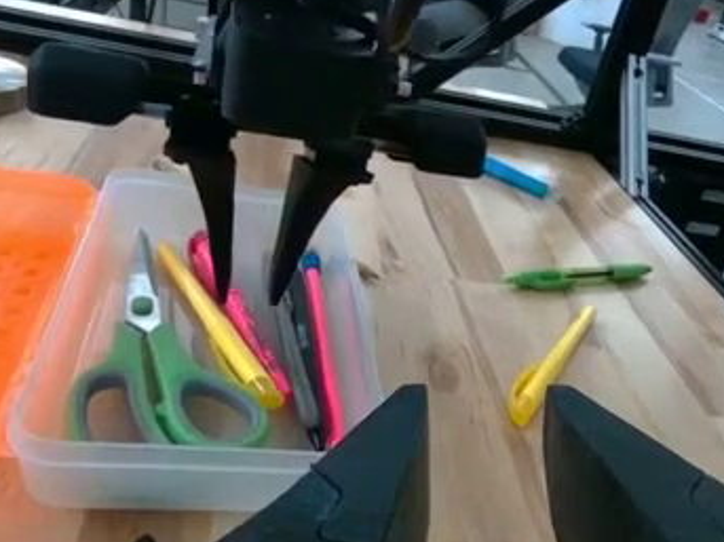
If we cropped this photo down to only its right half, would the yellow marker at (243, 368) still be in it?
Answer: no
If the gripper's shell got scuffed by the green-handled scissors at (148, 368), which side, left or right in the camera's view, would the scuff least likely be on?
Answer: right
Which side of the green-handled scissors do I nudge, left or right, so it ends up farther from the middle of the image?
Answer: right
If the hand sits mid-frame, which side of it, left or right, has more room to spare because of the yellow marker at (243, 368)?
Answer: right
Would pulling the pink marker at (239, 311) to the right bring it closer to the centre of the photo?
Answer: yes
